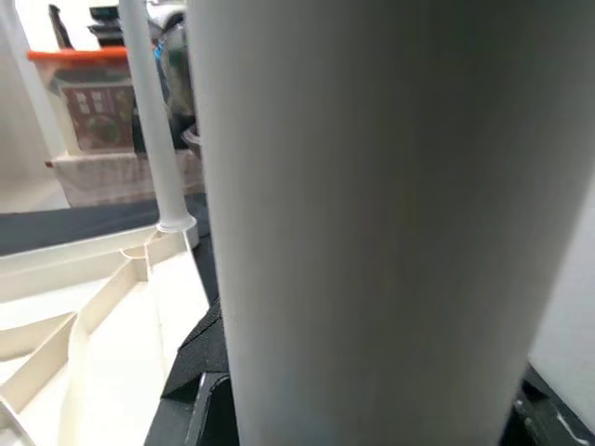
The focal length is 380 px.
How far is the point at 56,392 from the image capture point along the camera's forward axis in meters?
0.30

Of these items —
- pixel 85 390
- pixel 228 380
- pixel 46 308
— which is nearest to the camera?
pixel 228 380

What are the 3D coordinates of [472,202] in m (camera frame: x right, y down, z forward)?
(0.021, -0.002, 0.044)

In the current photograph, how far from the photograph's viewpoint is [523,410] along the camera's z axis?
0.199 feet

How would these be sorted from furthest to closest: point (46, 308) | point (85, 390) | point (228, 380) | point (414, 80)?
point (46, 308) → point (85, 390) → point (228, 380) → point (414, 80)

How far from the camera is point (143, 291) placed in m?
0.42

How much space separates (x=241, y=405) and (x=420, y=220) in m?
0.04

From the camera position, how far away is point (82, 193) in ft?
3.20

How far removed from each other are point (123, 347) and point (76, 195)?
774mm

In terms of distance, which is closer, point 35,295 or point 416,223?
point 416,223

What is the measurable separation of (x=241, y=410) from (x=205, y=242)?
44.9 centimetres

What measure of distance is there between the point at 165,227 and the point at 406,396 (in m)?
0.47

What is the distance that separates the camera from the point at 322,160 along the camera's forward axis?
4.4 cm

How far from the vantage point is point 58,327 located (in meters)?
0.35

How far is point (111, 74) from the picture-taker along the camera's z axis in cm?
92.1

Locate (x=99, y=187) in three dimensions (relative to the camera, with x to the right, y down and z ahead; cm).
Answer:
(-51.2, -8.2, 97.9)

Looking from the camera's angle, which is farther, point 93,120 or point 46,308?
point 93,120

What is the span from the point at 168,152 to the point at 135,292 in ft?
0.57

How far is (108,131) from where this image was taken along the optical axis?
0.96 meters

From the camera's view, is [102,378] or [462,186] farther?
[102,378]

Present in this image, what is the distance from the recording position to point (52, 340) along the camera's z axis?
1.073ft

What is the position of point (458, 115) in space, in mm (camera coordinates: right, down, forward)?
(18, -11, 40)
